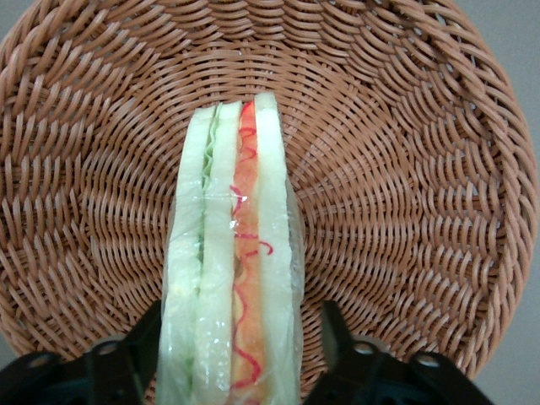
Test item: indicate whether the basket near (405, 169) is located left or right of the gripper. right
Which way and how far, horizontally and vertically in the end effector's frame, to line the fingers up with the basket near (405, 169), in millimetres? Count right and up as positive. (93, 69)
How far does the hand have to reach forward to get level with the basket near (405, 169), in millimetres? 47
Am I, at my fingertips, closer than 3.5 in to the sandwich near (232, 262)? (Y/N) Y
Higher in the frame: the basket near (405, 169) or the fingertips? the basket near (405, 169)
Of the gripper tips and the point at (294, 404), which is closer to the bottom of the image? the point at (294, 404)
